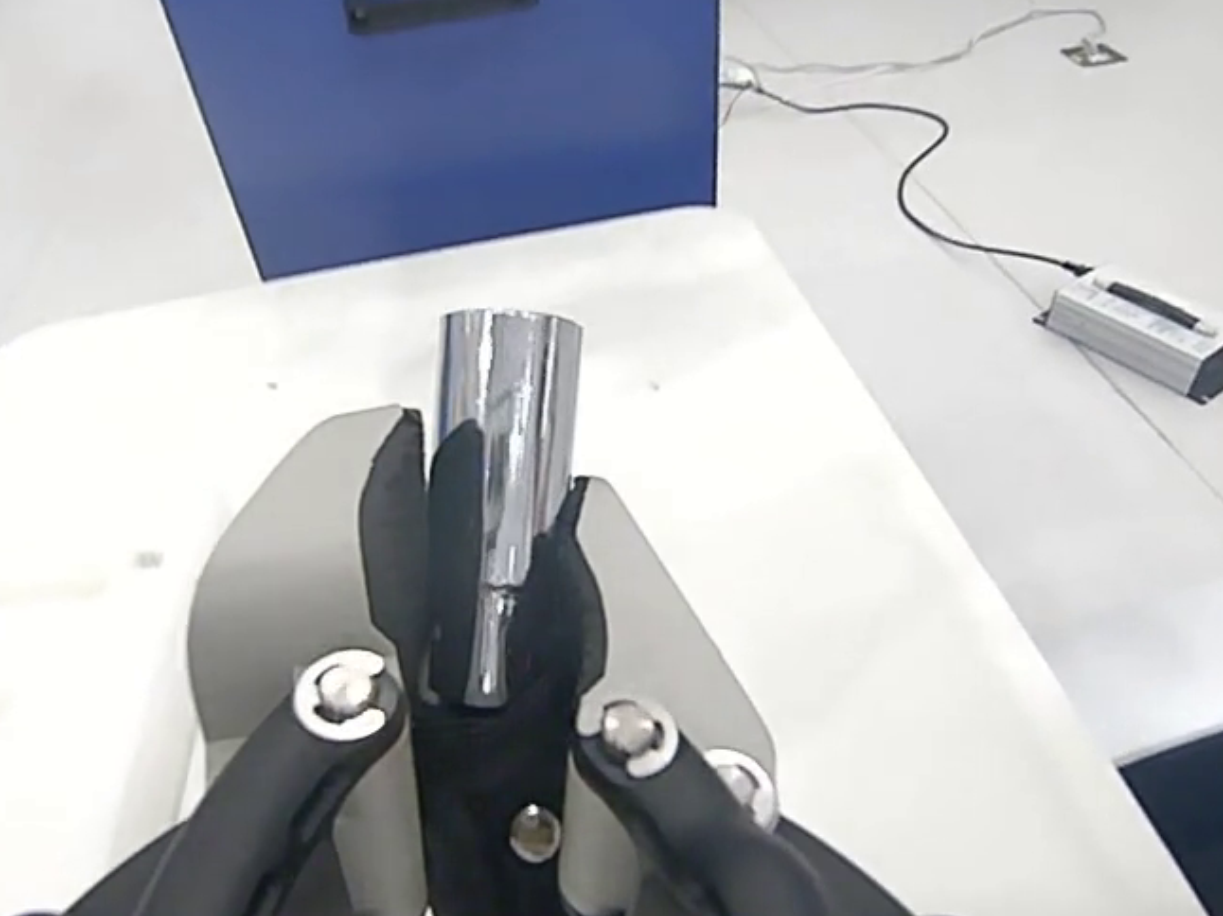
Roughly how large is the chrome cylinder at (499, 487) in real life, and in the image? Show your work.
True size ≈ 5.3 cm
Opposite edges: (481, 707), (514, 311)
Apparent size = √((514 − 481)² + (707 − 311)²) = 397 px
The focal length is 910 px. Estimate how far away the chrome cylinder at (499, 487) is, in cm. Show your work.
Depth = focal length × true size / apparent size = 910 × 5.3 / 397 = 12.1 cm
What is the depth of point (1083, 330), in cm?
142.4
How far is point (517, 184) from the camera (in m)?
0.742
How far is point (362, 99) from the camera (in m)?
0.696
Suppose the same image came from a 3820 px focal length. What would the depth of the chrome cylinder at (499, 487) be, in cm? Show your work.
Depth = focal length × true size / apparent size = 3820 × 5.3 / 397 = 51.0 cm
